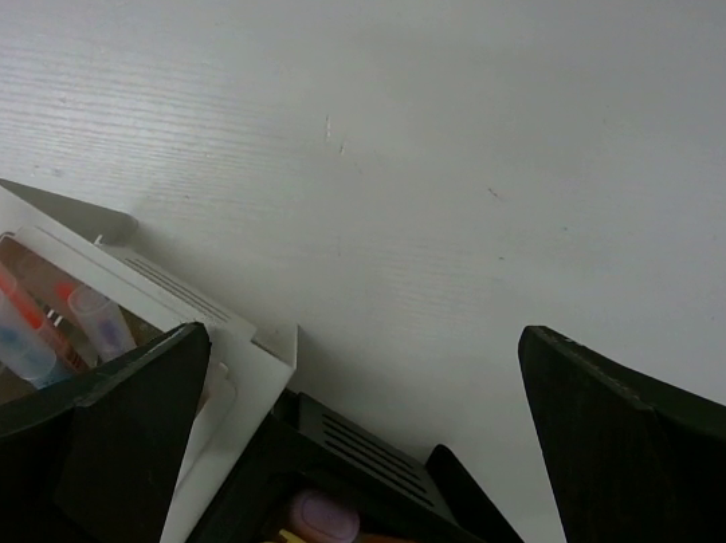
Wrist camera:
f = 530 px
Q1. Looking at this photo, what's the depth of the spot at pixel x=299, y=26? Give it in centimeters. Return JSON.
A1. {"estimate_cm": 28.6}

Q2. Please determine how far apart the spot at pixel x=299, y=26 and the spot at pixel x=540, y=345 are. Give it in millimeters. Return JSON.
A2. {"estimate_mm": 231}

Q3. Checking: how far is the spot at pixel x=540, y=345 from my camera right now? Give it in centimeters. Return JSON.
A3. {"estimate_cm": 13.2}

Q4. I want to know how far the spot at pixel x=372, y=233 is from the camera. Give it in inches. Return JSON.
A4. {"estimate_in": 11.5}

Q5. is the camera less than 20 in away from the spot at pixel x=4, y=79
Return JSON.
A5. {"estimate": true}

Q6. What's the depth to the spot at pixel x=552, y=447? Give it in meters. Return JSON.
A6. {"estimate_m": 0.123}

